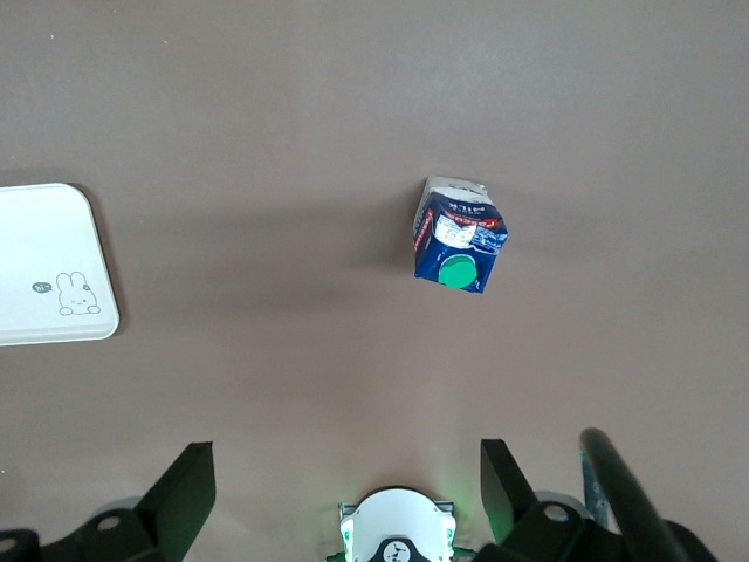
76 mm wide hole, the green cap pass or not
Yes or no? Yes.
